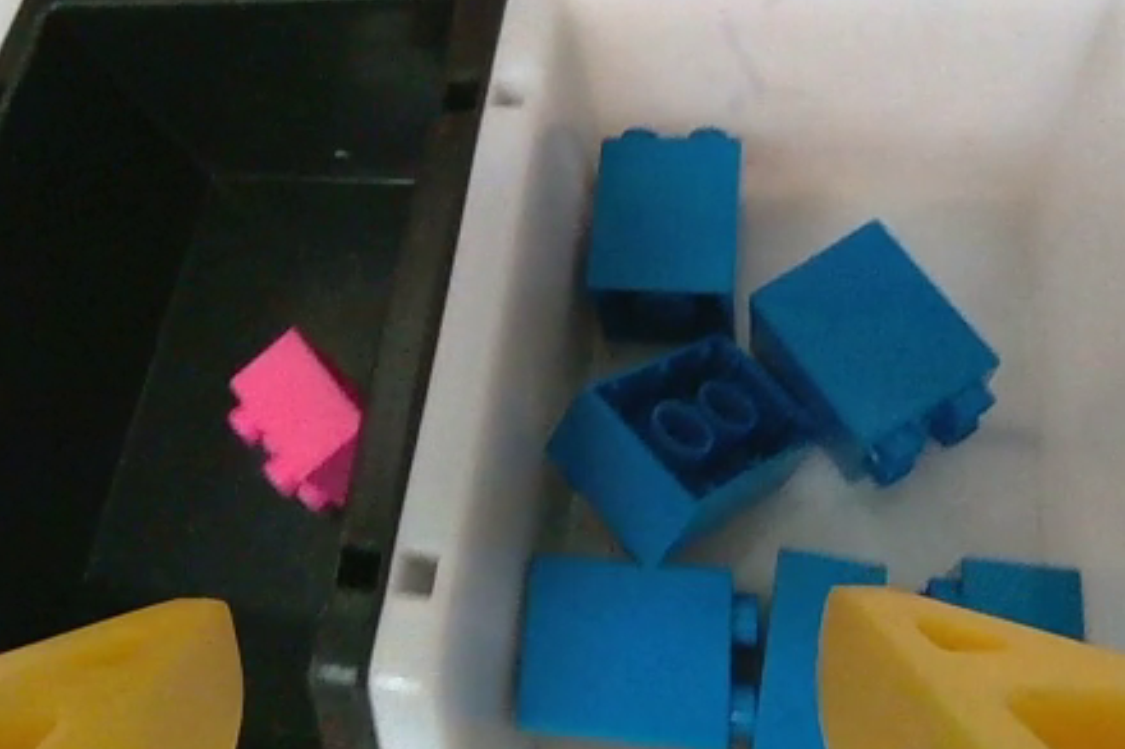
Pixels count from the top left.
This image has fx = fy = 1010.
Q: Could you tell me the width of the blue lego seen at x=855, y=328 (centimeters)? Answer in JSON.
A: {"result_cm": 3.4}
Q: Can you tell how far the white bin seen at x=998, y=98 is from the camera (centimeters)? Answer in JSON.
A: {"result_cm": 19.8}
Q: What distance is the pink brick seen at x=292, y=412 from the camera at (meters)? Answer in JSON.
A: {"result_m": 0.224}
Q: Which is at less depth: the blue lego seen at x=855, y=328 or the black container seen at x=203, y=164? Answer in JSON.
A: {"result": "blue lego"}
